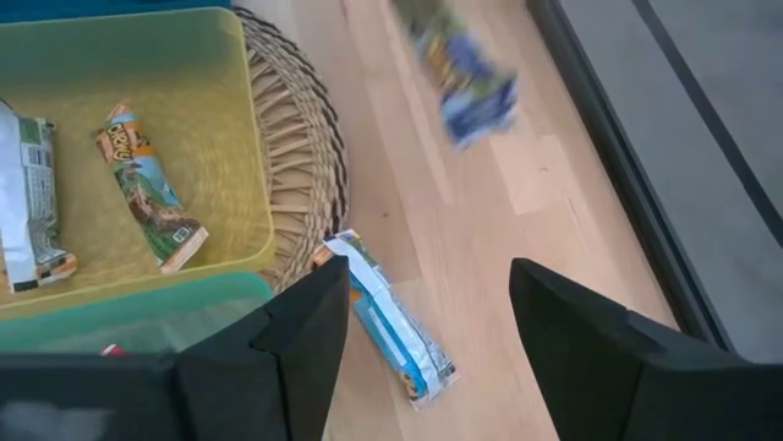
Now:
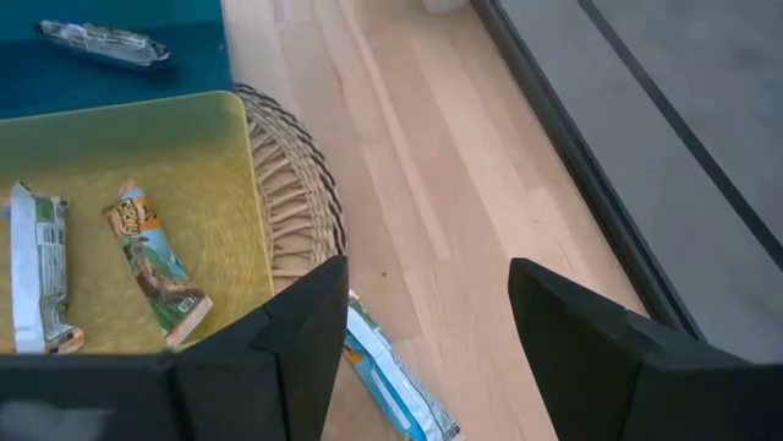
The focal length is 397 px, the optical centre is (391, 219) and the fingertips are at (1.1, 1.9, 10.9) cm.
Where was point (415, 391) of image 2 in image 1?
[412, 330]
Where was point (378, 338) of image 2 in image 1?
[377, 277]
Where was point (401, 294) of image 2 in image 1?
[403, 236]
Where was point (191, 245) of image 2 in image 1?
[186, 175]
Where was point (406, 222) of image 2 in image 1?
[411, 163]
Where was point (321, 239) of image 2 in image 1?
[321, 176]
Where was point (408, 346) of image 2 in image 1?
[407, 286]
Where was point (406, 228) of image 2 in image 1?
[410, 169]
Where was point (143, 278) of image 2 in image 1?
[136, 205]
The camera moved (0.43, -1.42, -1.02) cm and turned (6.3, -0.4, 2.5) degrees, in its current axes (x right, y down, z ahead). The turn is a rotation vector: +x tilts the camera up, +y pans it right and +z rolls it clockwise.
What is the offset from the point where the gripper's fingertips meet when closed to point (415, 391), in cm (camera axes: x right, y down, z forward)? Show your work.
Same point in image 1: (412, 330)
Lens distortion: small, but there's too little parallax to triangulate reliably
Estimated depth: about 27.7 cm
Right of the camera = (x - centre x) * depth / focal length = (415 - 391) * 27.7 / 397 = 1.7 cm
Down from the camera = (y - centre y) * depth / focal length = (391 - 219) * 27.7 / 397 = 12.0 cm
Offset = (right, down, depth) - fingertips = (1.7, 12.0, 27.7) - (1.1, 1.9, 10.9) = (0.6, 10.1, 16.8) cm
Between the fingers? no
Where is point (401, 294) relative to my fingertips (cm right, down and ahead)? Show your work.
Same point in image 1: (403, 236)
Lens distortion: small, but there's too little parallax to triangulate reliably
Estimated depth: about 32.6 cm
Right of the camera = (x - centre x) * depth / focal length = (401 - 391) * 32.6 / 397 = 0.8 cm
Down from the camera = (y - centre y) * depth / focal length = (294 - 219) * 32.6 / 397 = 6.2 cm
Offset = (right, down, depth) - fingertips = (0.8, 6.2, 32.6) - (1.1, 1.9, 10.9) = (-0.3, 4.3, 21.7) cm
Between the fingers? no
